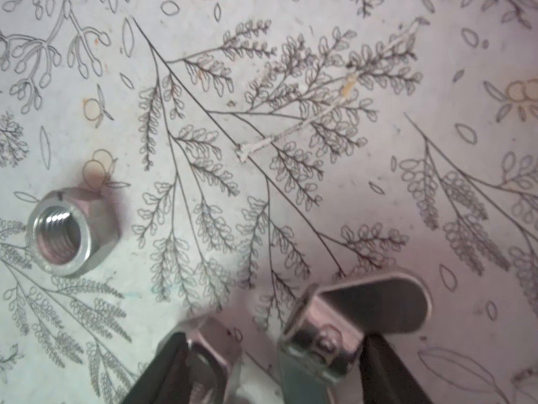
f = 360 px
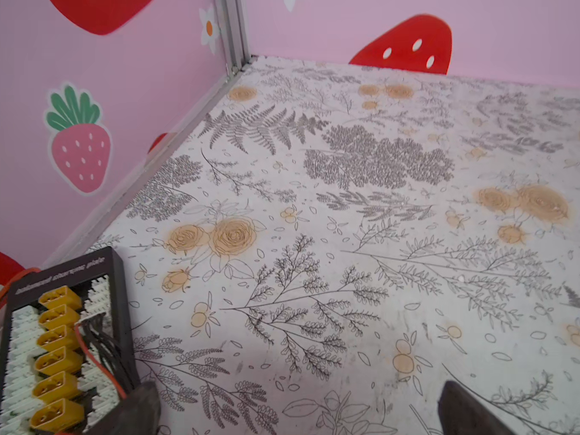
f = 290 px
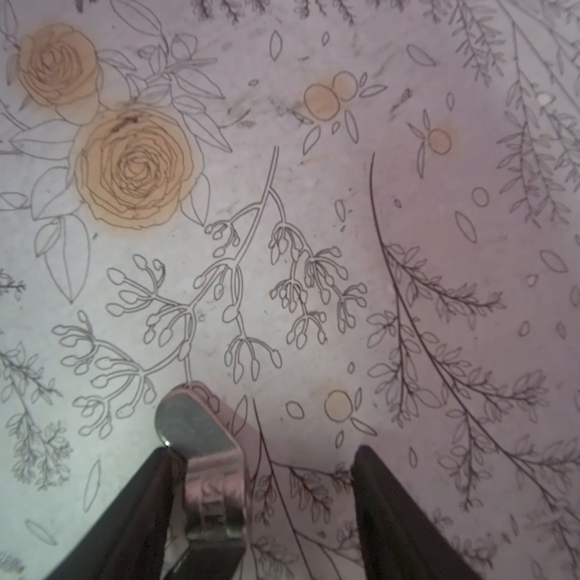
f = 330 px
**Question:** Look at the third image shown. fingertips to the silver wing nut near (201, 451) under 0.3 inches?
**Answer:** No.

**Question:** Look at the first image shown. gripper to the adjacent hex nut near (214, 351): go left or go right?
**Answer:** Left.

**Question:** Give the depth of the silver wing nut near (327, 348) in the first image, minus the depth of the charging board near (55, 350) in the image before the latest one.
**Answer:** -3.3 inches.

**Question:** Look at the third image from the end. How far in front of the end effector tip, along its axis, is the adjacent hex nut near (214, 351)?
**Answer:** 0.2 inches.

